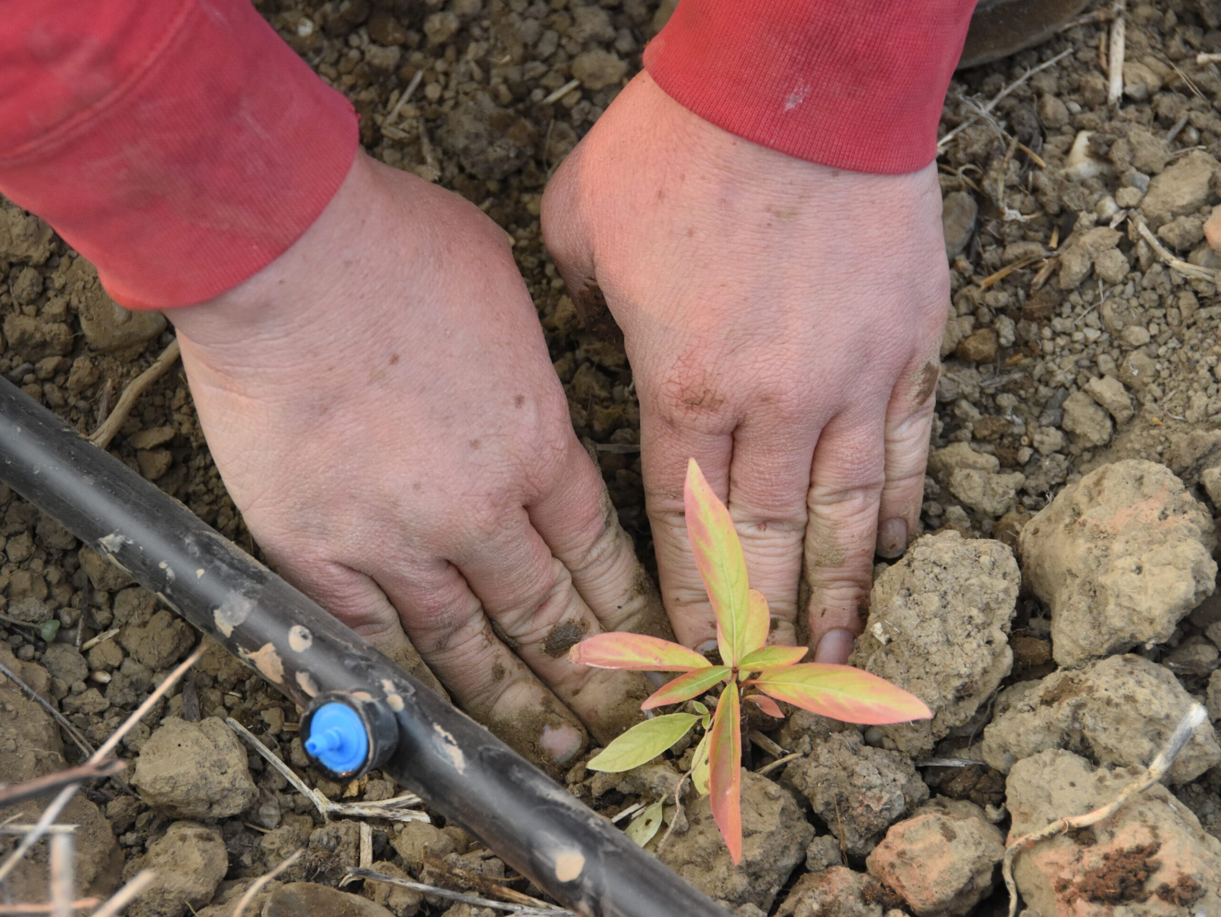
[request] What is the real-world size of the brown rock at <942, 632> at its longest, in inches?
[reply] 2.5
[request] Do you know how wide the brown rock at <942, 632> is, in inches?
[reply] 1.6
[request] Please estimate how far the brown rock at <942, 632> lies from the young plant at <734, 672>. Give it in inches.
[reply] 2.7
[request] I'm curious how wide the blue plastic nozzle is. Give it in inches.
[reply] 0.7
